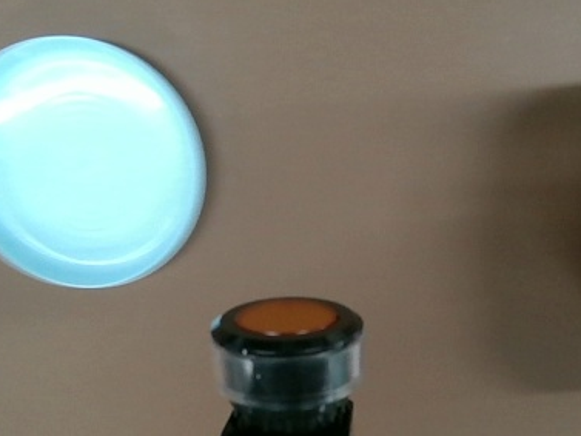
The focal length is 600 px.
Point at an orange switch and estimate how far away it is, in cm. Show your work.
Location: (285, 358)
Opposite edges: (222, 376), (360, 351)
Size in pixels = sqrt((360 - 222)^2 + (376 - 351)^2) = 140 px
Real size ≈ 3.0 cm
Depth = focal length * real size / size in pixels = 600 * 3.0 / 140 = 12.9 cm
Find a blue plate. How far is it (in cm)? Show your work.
Location: (76, 159)
Opposite edges: (74, 37), (74, 287)
Size in pixels = 287 - 37 = 250 px
Real size ≈ 18.5 cm
Depth = focal length * real size / size in pixels = 600 * 18.5 / 250 = 44.4 cm
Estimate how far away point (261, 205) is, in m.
0.469
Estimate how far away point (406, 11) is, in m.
0.430
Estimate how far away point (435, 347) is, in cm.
50.7
